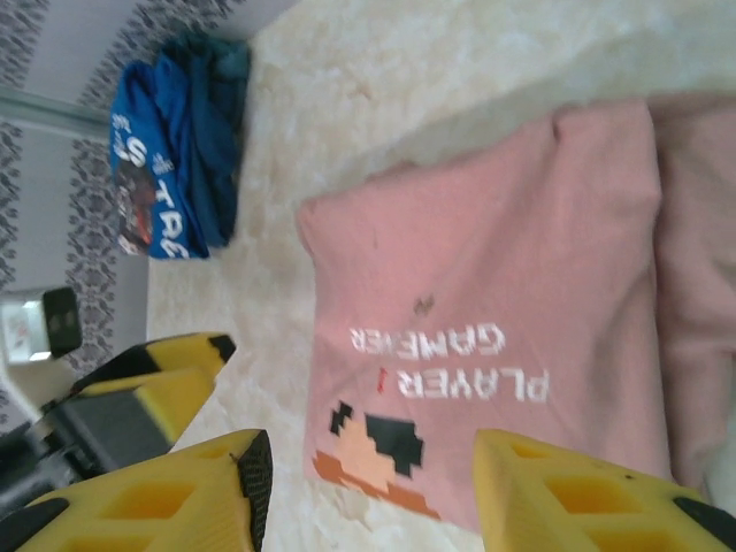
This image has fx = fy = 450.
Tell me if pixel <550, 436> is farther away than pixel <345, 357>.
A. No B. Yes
A. No
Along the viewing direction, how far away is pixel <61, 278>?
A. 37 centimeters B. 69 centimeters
B. 69 centimeters
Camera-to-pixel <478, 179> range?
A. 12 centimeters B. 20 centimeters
B. 20 centimeters
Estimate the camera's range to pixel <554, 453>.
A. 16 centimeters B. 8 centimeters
B. 8 centimeters
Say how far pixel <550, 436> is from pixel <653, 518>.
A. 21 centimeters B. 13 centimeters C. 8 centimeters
B. 13 centimeters
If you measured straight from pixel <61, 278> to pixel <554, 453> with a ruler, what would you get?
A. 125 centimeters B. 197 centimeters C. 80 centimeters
C. 80 centimeters
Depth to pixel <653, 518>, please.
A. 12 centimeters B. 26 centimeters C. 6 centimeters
C. 6 centimeters
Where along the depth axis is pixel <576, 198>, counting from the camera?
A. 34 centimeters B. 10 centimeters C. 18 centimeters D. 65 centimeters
C. 18 centimeters
